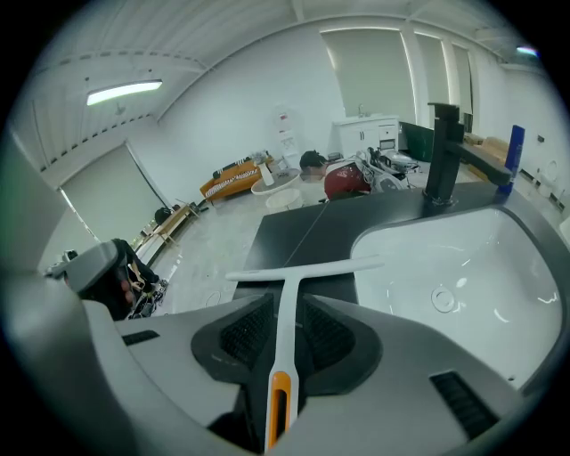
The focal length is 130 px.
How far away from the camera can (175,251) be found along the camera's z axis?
7.027ft

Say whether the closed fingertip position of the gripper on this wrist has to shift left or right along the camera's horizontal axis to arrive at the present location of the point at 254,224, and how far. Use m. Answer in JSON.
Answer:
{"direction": "left", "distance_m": 0.479}

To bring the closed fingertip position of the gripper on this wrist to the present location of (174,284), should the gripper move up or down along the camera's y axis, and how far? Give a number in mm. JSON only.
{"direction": "down", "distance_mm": 747}

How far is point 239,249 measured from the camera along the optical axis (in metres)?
1.633

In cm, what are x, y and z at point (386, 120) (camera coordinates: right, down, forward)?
(157.4, -170.4, 148.9)

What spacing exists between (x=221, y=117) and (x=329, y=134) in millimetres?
2311

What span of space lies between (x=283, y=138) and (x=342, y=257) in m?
2.618

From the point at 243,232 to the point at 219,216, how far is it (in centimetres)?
105.3

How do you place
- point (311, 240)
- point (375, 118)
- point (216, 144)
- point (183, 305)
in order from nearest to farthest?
point (311, 240), point (183, 305), point (375, 118), point (216, 144)

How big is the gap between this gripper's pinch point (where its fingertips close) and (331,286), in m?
0.071

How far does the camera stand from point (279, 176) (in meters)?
1.524

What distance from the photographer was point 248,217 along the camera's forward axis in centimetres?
214.8

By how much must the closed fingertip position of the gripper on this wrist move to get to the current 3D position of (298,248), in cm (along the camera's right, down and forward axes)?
(2.9, -1.4, 15.4)

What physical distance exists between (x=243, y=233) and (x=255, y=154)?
109.9 centimetres

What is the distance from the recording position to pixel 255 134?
8.135 feet

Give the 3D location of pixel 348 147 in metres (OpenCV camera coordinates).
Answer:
(1.016, -1.343, 1.922)

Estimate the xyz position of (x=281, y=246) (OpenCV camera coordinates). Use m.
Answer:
(-0.011, 0.037, 0.277)

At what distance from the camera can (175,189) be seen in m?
3.006

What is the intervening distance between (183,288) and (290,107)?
3408 millimetres

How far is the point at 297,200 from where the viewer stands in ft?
5.135

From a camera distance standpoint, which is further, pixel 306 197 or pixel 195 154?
pixel 195 154

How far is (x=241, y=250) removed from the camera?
5.274ft

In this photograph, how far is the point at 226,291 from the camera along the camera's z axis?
3.986ft

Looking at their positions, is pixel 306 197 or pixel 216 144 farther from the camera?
pixel 216 144

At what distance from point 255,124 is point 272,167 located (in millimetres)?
1060

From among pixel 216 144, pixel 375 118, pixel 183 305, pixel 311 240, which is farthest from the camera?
pixel 216 144

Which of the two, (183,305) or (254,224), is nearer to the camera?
(183,305)
